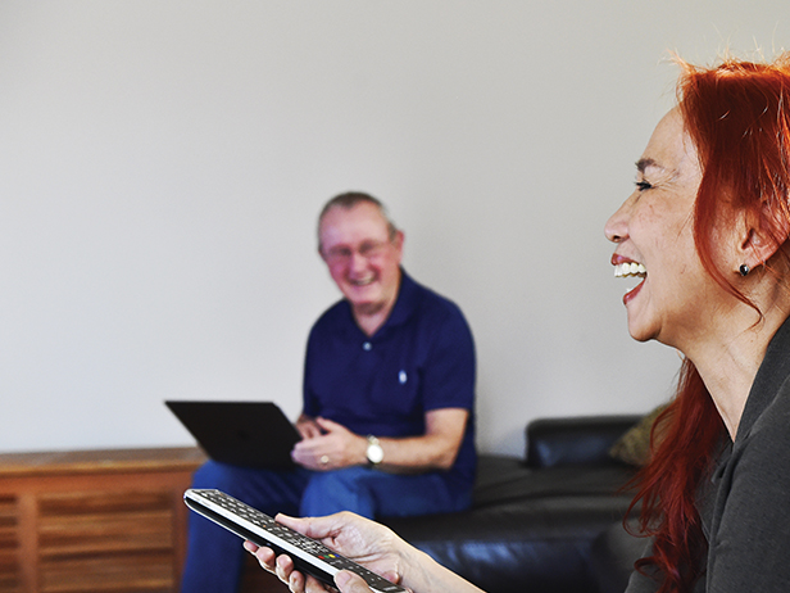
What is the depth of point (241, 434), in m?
2.271
